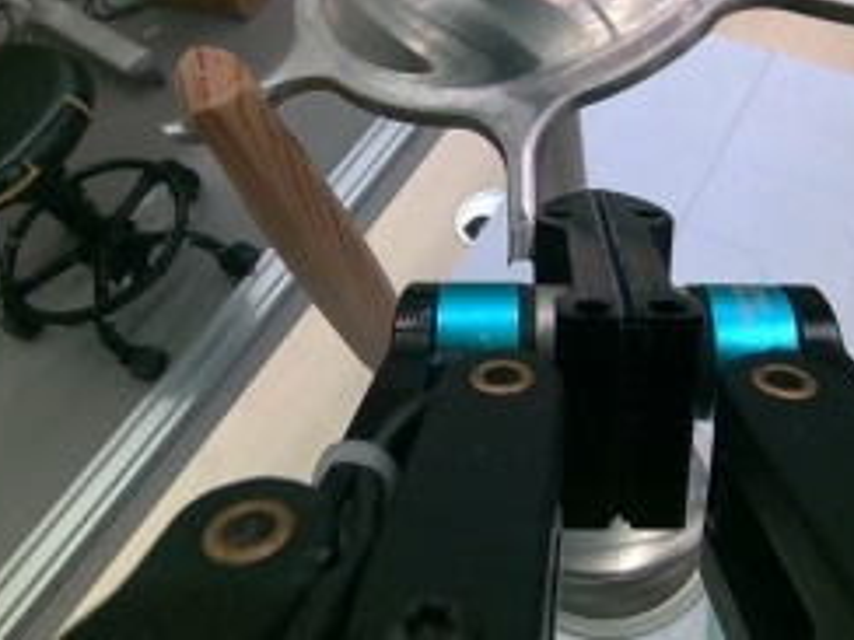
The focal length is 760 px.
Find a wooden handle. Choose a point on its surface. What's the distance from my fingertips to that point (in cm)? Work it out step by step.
Where the fingertips would meet: pixel (586, 270), depth ~ 11.4 cm
Wooden handle: pixel (295, 211), depth ~ 14.1 cm
Forward = object depth - fingertip depth = 14.1 - 11.4 = 2.7 cm
Right of the fingertips ~ -5.2 cm
Down from the fingertips ~ -0.9 cm
Straight-line distance = sqrt(forward**2 + right**2 + down**2) = sqrt(2.7**2 + (-5.2)**2 + (-0.9)**2) = 5.9 cm
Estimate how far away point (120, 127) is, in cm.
157.4
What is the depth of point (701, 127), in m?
0.60
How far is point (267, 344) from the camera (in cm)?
125.7
